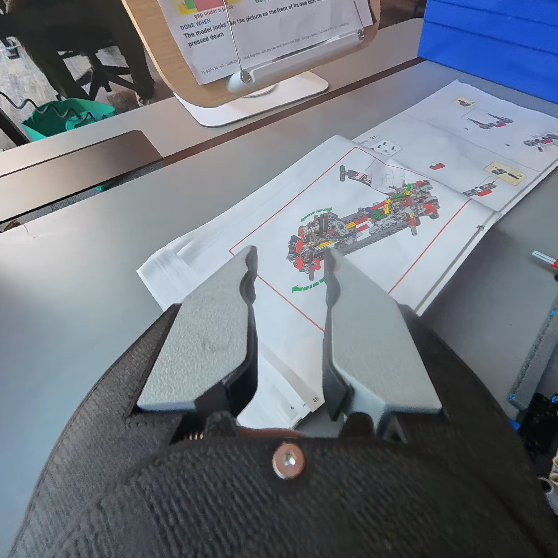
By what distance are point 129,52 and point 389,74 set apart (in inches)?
66.61

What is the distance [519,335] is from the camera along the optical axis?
0.190m

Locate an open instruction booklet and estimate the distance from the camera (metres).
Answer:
[418, 253], 0.212 metres

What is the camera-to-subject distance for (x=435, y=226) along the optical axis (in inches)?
8.68

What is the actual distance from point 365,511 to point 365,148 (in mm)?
326

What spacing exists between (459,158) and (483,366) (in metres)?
0.246

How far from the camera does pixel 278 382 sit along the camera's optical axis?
0.182 metres

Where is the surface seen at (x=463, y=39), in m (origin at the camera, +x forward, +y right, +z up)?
(0.403, 0.295, 0.381)

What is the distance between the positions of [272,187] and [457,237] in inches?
7.17

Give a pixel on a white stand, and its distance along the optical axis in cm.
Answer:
[280,62], 30.1 cm

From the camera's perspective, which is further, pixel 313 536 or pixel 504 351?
pixel 504 351

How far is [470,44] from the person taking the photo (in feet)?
1.310

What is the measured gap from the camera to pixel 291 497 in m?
0.046

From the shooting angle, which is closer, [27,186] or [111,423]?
[111,423]

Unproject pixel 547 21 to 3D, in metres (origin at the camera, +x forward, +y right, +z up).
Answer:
(0.320, 0.345, 0.331)

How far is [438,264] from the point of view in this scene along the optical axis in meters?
0.202

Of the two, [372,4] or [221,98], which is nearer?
[221,98]

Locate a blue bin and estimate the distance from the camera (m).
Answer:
(524, 18), 0.335 m

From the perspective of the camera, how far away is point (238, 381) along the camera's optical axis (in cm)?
7.0

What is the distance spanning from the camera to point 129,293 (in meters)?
0.239

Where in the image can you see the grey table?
[76,301]
